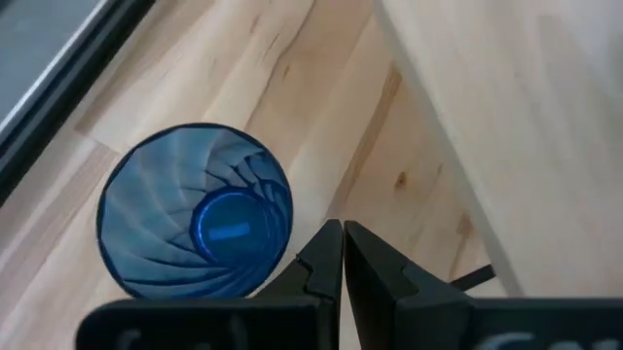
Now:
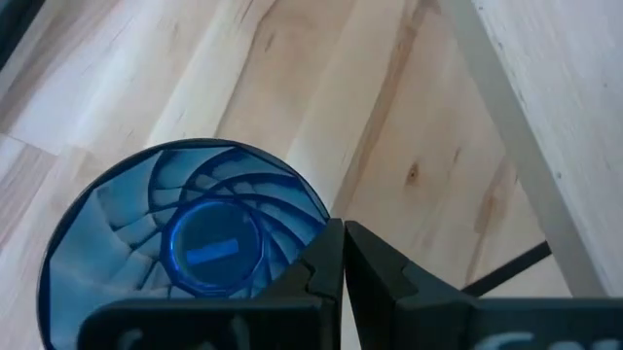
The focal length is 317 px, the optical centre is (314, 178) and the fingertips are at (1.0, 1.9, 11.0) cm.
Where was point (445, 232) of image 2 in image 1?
[430, 232]
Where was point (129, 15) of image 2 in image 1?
[182, 51]
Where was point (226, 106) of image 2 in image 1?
[247, 122]
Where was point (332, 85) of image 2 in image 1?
[334, 108]
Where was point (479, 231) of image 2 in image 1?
[462, 232]
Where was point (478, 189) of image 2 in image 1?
[460, 196]
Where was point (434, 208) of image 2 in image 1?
[421, 210]
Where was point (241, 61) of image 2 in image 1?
[262, 88]
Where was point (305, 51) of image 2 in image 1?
[313, 81]
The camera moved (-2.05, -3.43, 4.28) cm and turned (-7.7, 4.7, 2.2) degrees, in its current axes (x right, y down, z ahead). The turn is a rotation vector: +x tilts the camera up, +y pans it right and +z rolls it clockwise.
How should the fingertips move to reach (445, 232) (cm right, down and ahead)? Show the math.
Same point in image 1: (430, 232)
Lens distortion: small
Corrected for the turn = (430, 232) rotated by (7.7, -4.7, -2.2) degrees = (401, 184)
Disparity in y = 184 - 232 = -48 px
Pixels from centre = 184 - 178 = 6 px
Depth = (focal length × move down - pixels from centre × move ahead) / disparity = (317 × (-3.43) - 6 × 4.28) / (-48) = (-1087.31 - 25.68) / (-48) = -1112.99 / (-48) = 23.2 cm
Right of the camera = (x - centre x) × depth / focal length = (445 - 314) × 23.2 / 317 = 9.6 cm
Down from the camera = (y - centre y) × depth / focal length = (232 - 178) × 23.2 / 317 = 4.0 cm
From the fingertips = (right, down, depth) - fingertips = (9.6, 4.0, 23.2) - (1.0, 1.9, 11.0) = (8.6, 2.1, 12.2) cm
Between the fingers? no
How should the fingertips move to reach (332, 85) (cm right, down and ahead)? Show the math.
Same point in image 1: (334, 108)
Lens distortion: small
Corrected for the turn = (334, 108) rotated by (7.7, -4.7, -2.2) degrees = (305, 62)
Disparity in x = 305 - 332 = -27 px
Pixels from centre = 305 - 314 = -9 px
Depth = (focal length × move right - pixels from centre × move ahead) / disparity = (317 × (-2.05) - (-9) × 4.28) / (-27) = (-649.85 - (-38.52)) / (-27) = -611.33 / (-27) = 22.6 cm
Right of the camera = (x - centre x) × depth / focal length = (332 - 314) × 22.6 / 317 = 1.3 cm
Down from the camera = (y - centre y) × depth / focal length = (85 - 178) × 22.6 / 317 = -6.6 cm
From the fingertips = (right, down, depth) - fingertips = (1.3, -6.6, 22.6) - (1.0, 1.9, 11.0) = (0.3, -8.5, 11.6) cm
Between the fingers? no
